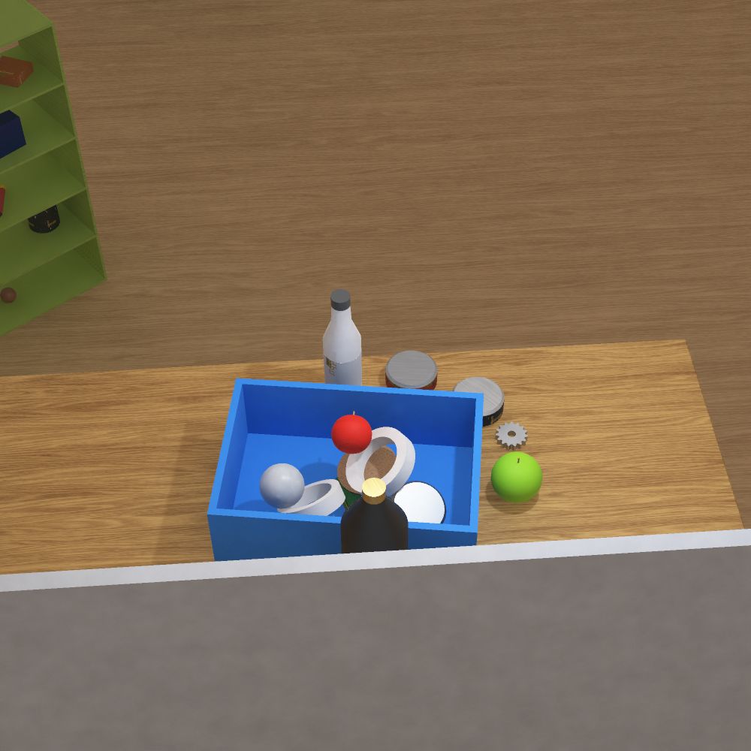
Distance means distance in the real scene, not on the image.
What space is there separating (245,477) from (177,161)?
217.4 cm

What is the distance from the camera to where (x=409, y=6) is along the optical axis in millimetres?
4639

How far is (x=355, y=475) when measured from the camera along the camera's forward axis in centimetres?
201.2

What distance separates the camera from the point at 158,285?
12.181 ft

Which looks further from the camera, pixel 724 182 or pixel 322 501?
pixel 724 182

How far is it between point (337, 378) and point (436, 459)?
20.1 cm

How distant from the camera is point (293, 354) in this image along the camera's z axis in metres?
3.535

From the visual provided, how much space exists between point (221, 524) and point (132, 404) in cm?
37.3

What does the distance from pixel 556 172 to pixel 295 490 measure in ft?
7.541

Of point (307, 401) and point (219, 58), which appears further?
point (219, 58)

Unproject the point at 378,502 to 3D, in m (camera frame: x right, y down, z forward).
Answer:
(0.003, 0.159, 1.692)

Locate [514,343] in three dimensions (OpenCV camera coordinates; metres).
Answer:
(0.364, -0.084, 3.556)

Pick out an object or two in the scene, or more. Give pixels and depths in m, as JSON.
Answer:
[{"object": "gear", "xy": [511, 441], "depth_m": 2.129}, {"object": "ball", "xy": [282, 486], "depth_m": 1.960}]

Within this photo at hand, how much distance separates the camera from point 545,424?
216.7 centimetres

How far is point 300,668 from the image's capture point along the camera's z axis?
57.53 inches

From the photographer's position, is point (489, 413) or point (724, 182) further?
point (724, 182)

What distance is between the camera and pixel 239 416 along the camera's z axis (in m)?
2.058

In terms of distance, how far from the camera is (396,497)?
1.983 m
